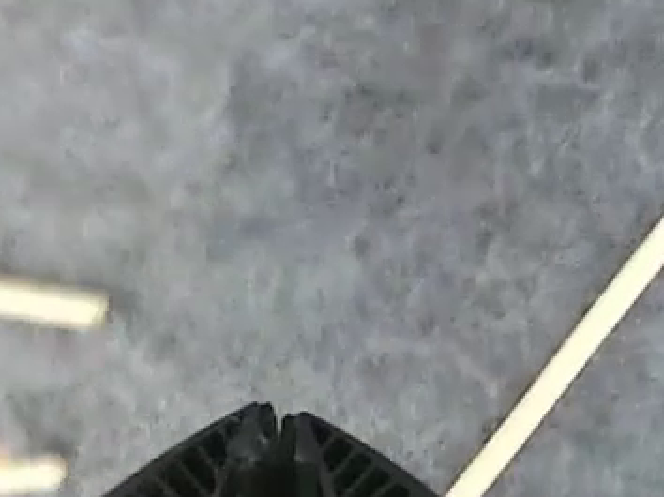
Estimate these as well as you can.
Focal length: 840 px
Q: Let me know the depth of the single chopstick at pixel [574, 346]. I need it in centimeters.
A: 17.0 cm
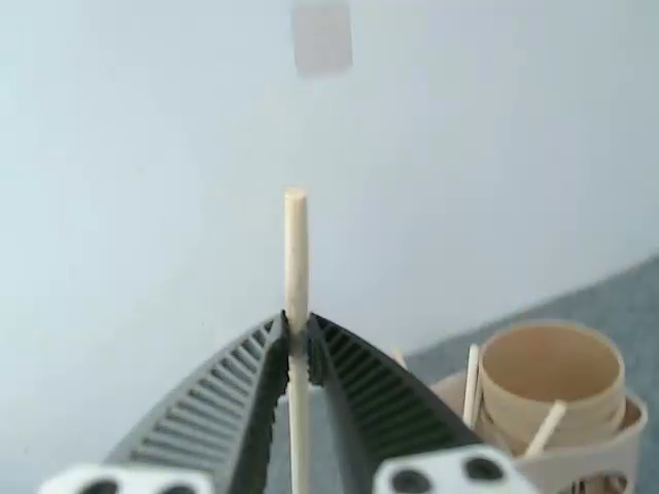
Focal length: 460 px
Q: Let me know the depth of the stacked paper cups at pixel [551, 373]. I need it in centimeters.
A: 30.5 cm
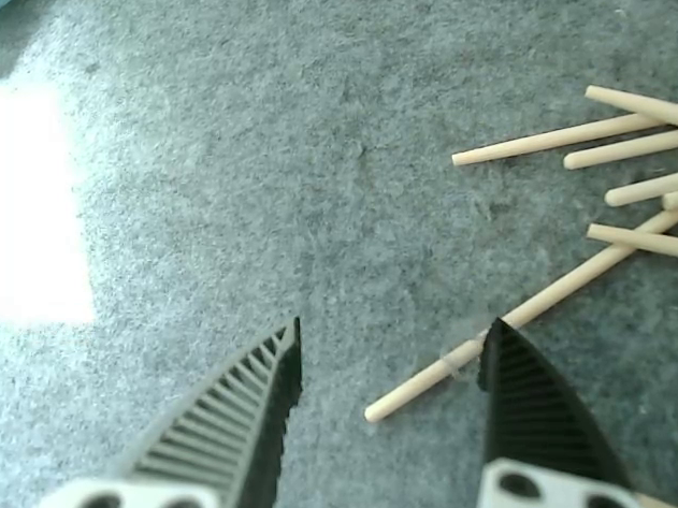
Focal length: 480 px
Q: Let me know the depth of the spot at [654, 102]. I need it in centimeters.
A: 16.6 cm
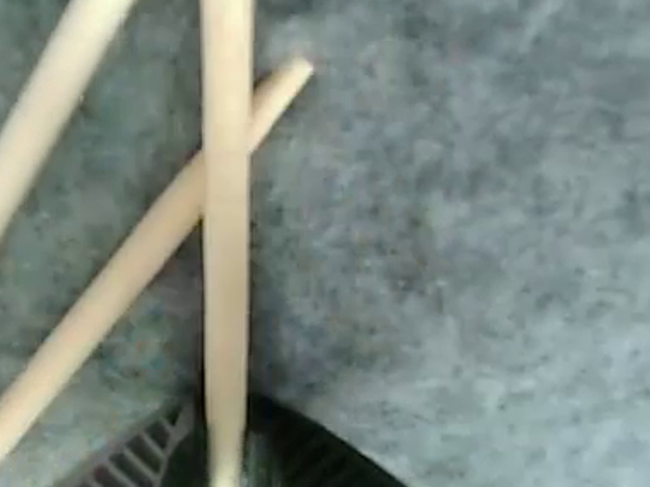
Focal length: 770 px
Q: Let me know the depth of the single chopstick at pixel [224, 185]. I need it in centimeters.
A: 9.6 cm
